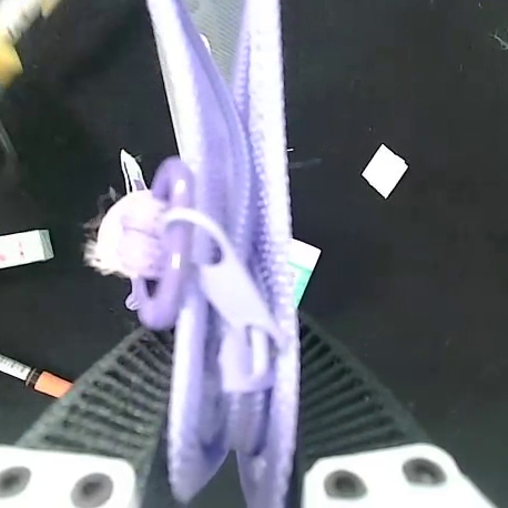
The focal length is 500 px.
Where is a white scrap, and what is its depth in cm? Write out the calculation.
Pixel: (383, 170)
Edges: (372, 187), (395, 154)
Size in the image = sqrt((395 - 372)^2 + (187 - 154)^2) = 40 px
Actual size: about 2.4 cm
Distance from the camera = focal length * actual size / size in the image = 500 * 2.4 / 40 = 30.0 cm
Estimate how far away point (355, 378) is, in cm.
9.9
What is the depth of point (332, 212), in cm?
30.3
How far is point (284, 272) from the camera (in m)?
0.10
